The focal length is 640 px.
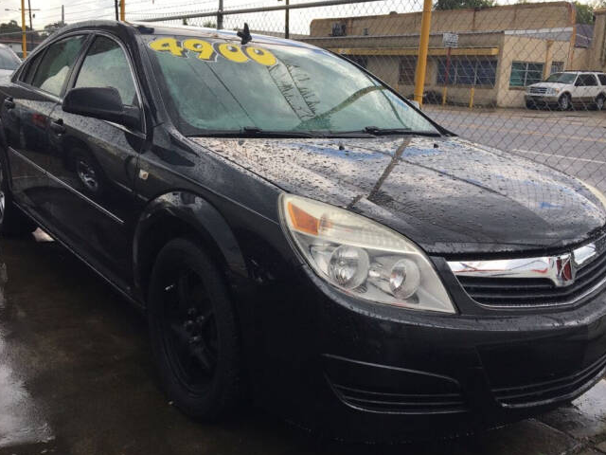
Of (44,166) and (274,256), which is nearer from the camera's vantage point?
(274,256)

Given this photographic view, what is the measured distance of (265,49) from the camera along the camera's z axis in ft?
11.5

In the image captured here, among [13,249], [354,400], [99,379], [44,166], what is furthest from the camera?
[13,249]

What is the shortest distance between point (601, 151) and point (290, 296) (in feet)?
44.8

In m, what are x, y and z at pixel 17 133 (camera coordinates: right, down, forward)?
(-1.90, -0.63, 4.27)

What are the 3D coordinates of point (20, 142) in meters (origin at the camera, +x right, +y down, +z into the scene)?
(-1.86, -0.56, 4.21)

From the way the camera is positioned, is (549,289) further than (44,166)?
No

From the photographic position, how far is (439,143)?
3.18 m

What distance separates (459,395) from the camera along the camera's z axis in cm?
196

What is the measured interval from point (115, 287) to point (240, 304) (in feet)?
3.90

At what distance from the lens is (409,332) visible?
1.89 metres

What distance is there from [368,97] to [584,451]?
2.06 meters

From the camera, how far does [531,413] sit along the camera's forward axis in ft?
6.83

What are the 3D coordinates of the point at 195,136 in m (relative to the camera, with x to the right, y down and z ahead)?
(-0.45, -0.38, 2.67)

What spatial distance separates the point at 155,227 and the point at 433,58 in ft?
24.6

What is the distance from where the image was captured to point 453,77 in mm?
11010

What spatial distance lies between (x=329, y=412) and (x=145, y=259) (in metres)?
1.15

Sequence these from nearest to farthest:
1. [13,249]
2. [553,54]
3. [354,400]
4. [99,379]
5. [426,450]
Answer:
[354,400]
[426,450]
[99,379]
[13,249]
[553,54]

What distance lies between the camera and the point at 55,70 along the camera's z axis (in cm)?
408

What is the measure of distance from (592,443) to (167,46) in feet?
8.65

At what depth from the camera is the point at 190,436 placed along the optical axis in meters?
2.45

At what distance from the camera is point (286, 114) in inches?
119

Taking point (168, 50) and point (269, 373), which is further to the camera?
point (168, 50)
